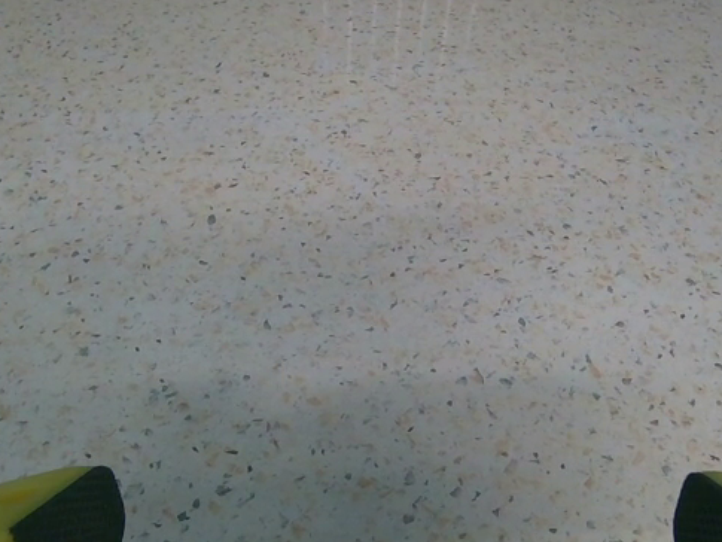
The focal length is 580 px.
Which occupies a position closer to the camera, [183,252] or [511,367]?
[511,367]

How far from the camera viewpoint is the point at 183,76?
11.94 inches

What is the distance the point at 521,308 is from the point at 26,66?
277mm

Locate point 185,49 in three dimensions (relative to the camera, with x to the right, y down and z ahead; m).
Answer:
(-0.095, -0.120, 0.320)

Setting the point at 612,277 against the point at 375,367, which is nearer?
the point at 375,367

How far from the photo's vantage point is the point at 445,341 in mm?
200

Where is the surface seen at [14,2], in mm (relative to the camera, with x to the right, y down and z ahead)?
(-203, -157, 350)

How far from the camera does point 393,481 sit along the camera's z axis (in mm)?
168

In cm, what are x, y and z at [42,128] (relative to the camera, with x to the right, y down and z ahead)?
(-14.6, -6.5, 27.3)

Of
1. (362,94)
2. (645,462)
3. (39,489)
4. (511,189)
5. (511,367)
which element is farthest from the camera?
(362,94)

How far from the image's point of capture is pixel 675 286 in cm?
21.7

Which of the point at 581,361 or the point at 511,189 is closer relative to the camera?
the point at 581,361

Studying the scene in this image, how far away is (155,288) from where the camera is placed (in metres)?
0.213

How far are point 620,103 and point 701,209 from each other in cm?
8.0

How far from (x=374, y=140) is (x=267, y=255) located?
0.275 ft

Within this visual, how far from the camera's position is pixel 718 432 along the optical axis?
17.8 centimetres

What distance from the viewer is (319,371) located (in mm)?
191

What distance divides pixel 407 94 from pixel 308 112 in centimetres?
5.2

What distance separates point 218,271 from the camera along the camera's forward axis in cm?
21.9

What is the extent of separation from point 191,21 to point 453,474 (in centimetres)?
29.5

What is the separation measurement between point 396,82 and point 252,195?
0.109 meters

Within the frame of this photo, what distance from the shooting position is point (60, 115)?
11.02 inches

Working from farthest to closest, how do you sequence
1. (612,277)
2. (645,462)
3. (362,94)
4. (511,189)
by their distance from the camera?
(362,94)
(511,189)
(612,277)
(645,462)
